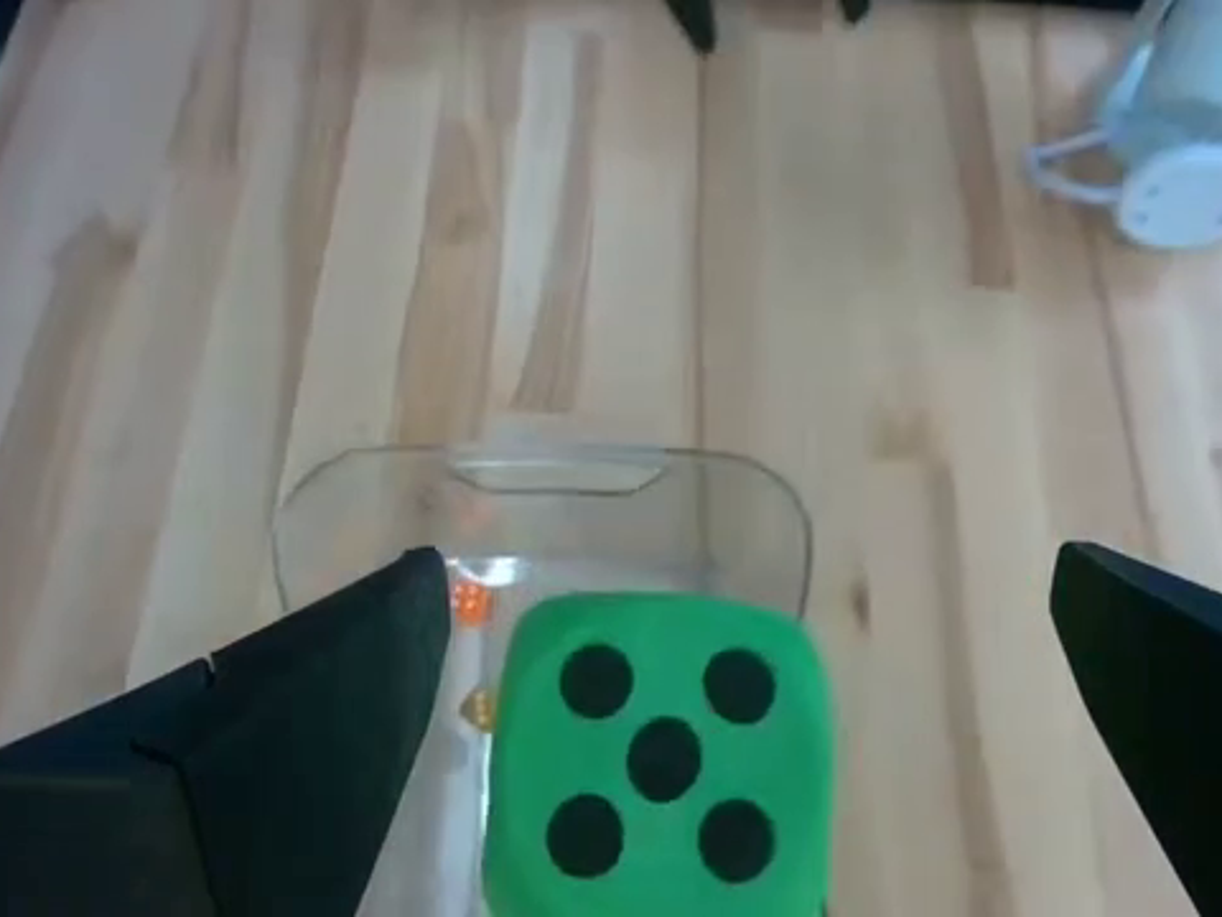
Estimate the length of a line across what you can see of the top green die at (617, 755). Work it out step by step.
Actual size ≈ 7.6 cm
Endpoints: (492, 755), (831, 755)
Size in the image = 831 - 492 = 339 px
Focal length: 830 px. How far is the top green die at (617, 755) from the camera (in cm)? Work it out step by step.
Distance = focal length × actual size / size in the image = 830 × 7.6 / 339 = 18.6 cm
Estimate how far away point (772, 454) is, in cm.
38.9
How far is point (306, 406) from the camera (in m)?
0.381
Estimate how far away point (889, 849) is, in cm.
33.2
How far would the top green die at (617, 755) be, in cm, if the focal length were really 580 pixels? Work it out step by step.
Distance = focal length × actual size / size in the image = 580 × 7.6 / 339 = 13.0 cm
